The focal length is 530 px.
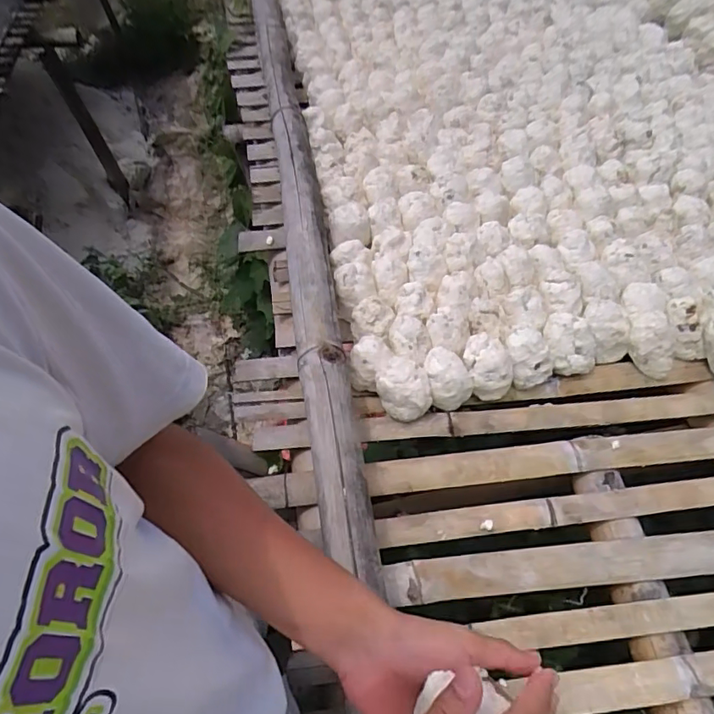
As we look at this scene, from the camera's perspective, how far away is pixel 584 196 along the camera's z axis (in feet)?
2.851

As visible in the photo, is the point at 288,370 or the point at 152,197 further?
the point at 152,197

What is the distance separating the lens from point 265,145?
1.053 meters

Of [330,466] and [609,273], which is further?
[609,273]

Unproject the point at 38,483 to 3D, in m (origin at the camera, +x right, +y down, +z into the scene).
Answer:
(-0.124, 0.049, 0.206)

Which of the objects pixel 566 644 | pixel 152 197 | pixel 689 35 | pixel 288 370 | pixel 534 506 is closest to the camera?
pixel 566 644

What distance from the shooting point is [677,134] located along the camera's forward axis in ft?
3.201

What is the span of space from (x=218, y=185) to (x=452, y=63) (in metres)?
1.234

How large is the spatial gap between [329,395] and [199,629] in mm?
329

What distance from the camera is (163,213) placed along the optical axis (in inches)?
78.44

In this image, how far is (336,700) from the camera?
1.699ft

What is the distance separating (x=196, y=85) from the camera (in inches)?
93.13

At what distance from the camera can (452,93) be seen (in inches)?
40.99

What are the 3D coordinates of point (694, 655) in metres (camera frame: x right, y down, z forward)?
(0.343, 0.304, 0.540)

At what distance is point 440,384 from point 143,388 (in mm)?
430

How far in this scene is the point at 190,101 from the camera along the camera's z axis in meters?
2.354

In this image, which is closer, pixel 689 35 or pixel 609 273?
pixel 609 273

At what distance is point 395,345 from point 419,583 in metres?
0.299

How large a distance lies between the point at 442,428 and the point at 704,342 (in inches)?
15.55

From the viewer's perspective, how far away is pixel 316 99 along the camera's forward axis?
1.107 metres

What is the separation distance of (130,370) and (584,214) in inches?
30.18

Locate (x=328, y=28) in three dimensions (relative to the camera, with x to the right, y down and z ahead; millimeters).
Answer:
(-60, -688, 1118)

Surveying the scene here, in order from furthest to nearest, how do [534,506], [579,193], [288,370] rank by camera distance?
[579,193] → [288,370] → [534,506]
